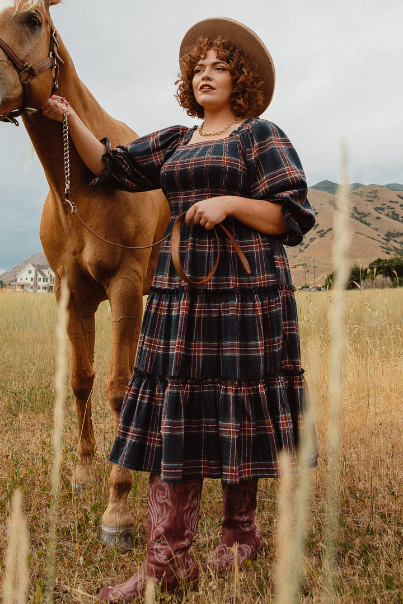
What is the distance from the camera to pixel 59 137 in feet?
7.81

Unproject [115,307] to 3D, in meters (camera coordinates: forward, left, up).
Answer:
(2.46, 0.46, -0.03)

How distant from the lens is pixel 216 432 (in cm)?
177

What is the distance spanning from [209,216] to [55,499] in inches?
49.3

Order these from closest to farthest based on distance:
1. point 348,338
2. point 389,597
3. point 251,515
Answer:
1. point 389,597
2. point 251,515
3. point 348,338

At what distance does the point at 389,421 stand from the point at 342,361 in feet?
2.41

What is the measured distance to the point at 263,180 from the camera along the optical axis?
6.32ft

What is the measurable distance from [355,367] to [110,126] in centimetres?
287

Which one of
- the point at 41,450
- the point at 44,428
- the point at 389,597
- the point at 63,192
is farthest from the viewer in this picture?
the point at 44,428

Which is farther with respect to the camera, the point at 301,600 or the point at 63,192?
the point at 63,192

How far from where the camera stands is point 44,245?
274 centimetres

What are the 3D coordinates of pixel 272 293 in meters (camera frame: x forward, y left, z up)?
(1.91, -0.30, 0.03)

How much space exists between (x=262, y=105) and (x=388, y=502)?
2197 mm

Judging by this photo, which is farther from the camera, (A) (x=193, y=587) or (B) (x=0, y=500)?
(B) (x=0, y=500)

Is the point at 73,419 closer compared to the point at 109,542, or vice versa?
the point at 109,542

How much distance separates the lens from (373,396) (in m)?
3.88

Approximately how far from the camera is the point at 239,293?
187cm

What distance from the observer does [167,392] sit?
5.80 ft

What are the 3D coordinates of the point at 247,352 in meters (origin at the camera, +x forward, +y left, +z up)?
(1.81, -0.18, -0.20)

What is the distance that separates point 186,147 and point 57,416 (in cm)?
170

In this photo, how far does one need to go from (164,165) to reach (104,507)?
1.87m

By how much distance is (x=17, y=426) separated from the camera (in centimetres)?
377

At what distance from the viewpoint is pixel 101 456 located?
3.17 m
